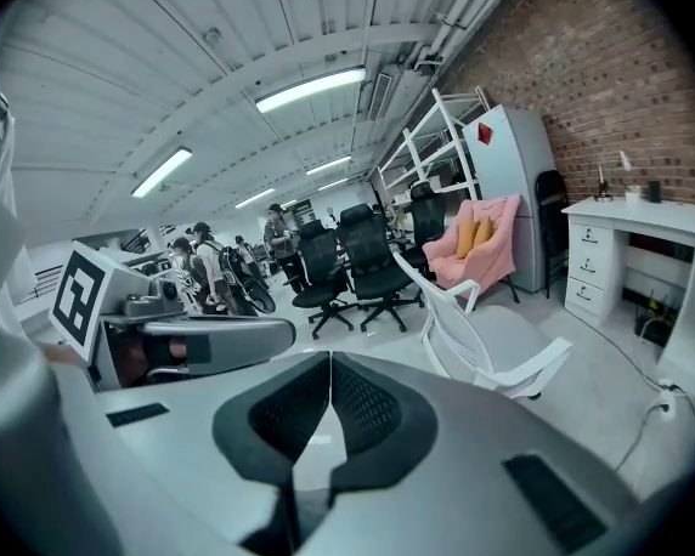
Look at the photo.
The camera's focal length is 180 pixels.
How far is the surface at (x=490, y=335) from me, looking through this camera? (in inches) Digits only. 27
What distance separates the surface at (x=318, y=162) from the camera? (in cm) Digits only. 453
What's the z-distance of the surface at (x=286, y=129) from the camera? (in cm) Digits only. 251
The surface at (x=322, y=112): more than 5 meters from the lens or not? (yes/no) No
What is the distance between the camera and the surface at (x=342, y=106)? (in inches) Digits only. 93
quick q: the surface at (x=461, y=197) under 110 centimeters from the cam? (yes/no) No
